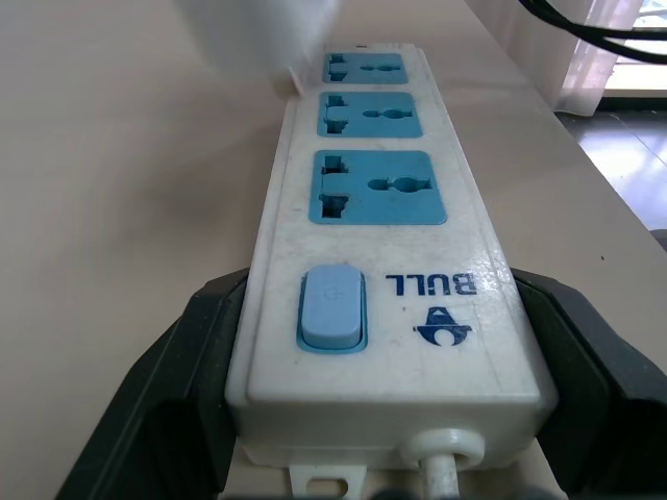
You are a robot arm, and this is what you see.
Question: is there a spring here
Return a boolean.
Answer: False

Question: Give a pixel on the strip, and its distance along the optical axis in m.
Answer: (375,260), 0.087 metres

